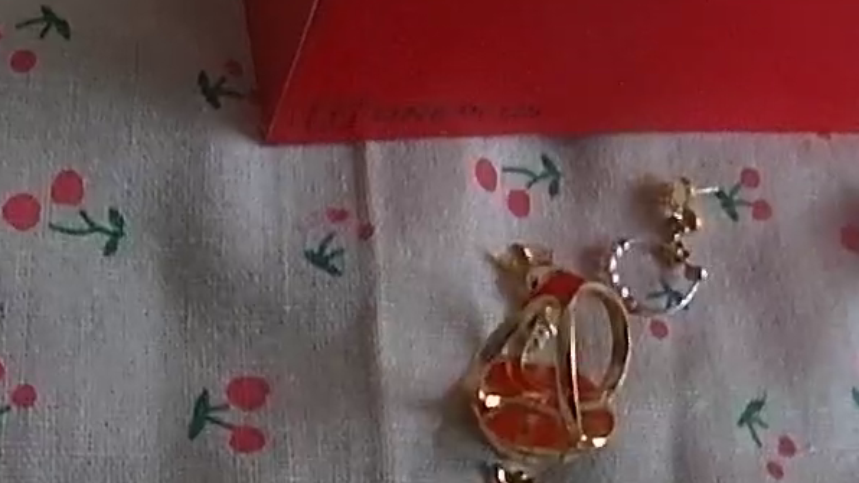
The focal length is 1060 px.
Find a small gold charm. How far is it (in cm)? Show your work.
Position in the image: (532, 392)
Endpoints: (485, 343), (621, 385)
Size in the image = sqrt((621 - 485)**2 + (385 - 343)**2) = 142 px
True size ~ 2.4 cm
Depth = focal length * true size / size in the image = 1060 * 2.4 / 142 = 17.9 cm
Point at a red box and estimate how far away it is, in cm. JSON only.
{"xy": [388, 16], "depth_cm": 14.2}
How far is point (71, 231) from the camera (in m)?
0.160
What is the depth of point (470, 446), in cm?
16.2
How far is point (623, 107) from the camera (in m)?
0.178
